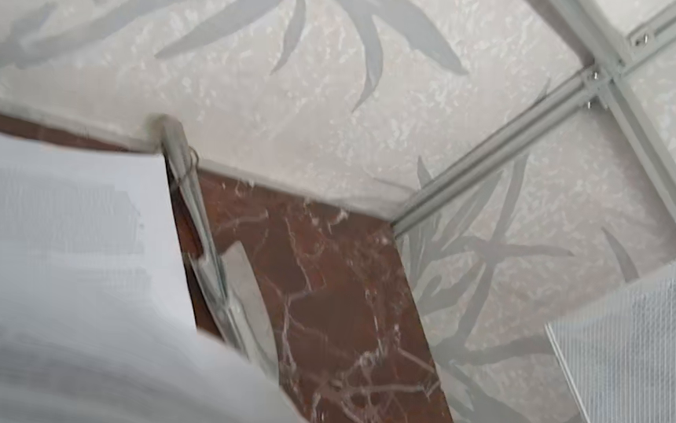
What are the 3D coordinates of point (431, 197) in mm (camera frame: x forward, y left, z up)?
(841, -149, 17)

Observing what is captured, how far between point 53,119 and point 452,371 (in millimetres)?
596

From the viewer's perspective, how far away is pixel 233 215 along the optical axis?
0.610 m

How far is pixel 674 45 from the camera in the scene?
661 millimetres

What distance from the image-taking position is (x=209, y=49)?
53.0 centimetres

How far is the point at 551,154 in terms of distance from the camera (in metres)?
0.743

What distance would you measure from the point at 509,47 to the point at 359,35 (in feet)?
0.651

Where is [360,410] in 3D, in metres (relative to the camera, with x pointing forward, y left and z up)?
(0.594, -0.027, -0.216)

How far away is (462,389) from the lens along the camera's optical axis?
0.759 m

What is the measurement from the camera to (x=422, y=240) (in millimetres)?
859

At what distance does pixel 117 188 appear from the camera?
510 millimetres

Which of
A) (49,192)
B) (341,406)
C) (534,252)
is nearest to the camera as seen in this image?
(49,192)

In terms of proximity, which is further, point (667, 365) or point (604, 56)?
point (604, 56)

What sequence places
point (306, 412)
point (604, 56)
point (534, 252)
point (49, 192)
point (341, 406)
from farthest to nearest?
point (534, 252) > point (604, 56) > point (341, 406) > point (306, 412) > point (49, 192)

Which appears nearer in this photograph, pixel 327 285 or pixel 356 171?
pixel 327 285

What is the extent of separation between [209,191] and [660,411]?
55.5 cm

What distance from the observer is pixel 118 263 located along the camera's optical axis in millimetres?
474

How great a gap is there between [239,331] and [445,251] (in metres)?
0.415

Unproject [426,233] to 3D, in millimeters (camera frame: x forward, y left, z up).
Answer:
(855, -145, -37)

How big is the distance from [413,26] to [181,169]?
28.1 centimetres

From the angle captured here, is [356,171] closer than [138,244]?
No

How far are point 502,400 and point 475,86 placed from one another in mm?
401

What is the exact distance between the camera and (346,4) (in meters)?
0.534
